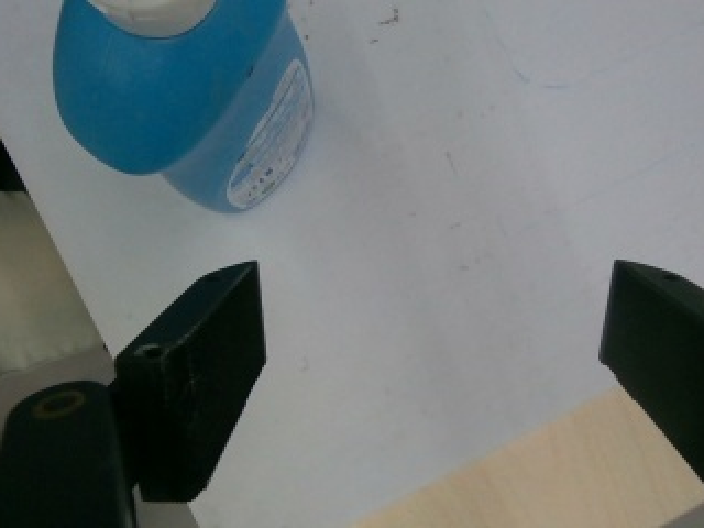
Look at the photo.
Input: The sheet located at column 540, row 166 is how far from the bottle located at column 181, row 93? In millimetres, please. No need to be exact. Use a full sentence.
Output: A straight line from the bottle located at column 181, row 93 to the sheet located at column 540, row 166 would be 238 mm long.
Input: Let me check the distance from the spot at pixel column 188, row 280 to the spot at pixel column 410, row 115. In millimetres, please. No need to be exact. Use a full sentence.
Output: In the real scene, the spot at pixel column 188, row 280 and the spot at pixel column 410, row 115 are separated by 170 mm, point to point.
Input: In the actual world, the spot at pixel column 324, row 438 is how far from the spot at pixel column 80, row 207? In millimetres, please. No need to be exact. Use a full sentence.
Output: The direct distance between the spot at pixel column 324, row 438 and the spot at pixel column 80, row 207 works out to 201 mm.
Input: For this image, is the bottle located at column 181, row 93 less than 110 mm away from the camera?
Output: no
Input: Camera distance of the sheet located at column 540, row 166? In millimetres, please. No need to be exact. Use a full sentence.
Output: The camera's distance to the sheet located at column 540, row 166 comes out to 302 mm.
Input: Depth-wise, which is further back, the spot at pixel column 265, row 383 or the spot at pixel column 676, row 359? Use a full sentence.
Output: Depth comparison of the spot at pixel column 265, row 383 and the spot at pixel column 676, row 359: the farther is the spot at pixel column 265, row 383.
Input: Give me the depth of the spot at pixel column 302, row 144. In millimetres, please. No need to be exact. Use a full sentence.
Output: The photo places the spot at pixel column 302, row 144 at a depth of 281 mm.
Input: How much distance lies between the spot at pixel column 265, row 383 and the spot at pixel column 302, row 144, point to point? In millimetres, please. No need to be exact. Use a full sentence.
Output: The distance separating the spot at pixel column 265, row 383 and the spot at pixel column 302, row 144 is roughly 147 mm.
